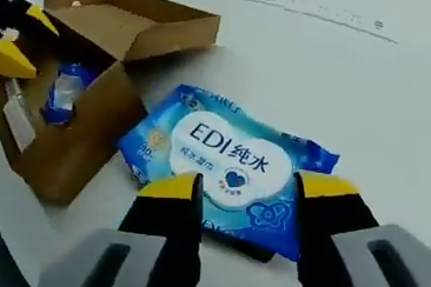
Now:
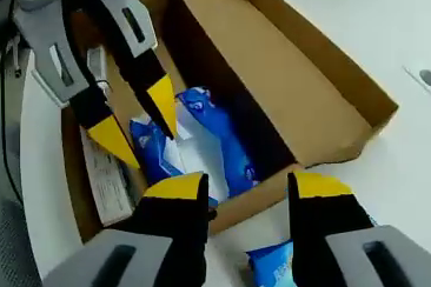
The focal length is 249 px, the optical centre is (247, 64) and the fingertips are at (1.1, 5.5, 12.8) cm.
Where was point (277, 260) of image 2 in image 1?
[136, 140]
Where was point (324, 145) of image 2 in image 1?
[147, 53]
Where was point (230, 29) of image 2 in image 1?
[87, 21]
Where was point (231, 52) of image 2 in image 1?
[85, 30]
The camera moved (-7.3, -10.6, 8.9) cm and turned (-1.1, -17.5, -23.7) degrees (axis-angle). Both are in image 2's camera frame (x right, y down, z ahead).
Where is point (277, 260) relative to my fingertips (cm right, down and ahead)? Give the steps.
Match in image 1: (136, 140)
Lens distortion: too large to triangulate
Estimated depth ≈ 13.4 cm
Right of the camera ≈ 2.1 cm
Down from the camera ≈ 13.8 cm
From the fingertips = (right, down, depth) − fingertips = (2.1, 13.8, 13.4) − (1.1, 5.5, 12.8) = (1.0, 8.3, 0.6) cm
Is that point where the fingertips would close? no
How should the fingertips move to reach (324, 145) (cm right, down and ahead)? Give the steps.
Match in image 1: (147, 53)
Lens distortion: too large to triangulate
Estimated depth ≈ 18.1 cm
Right of the camera ≈ 6.0 cm
Down from the camera ≈ 6.3 cm
From the fingertips = (right, down, depth) − fingertips = (6.0, 6.3, 18.1) − (1.1, 5.5, 12.8) = (4.9, 0.8, 5.3) cm
Is that point where the fingertips would close? no
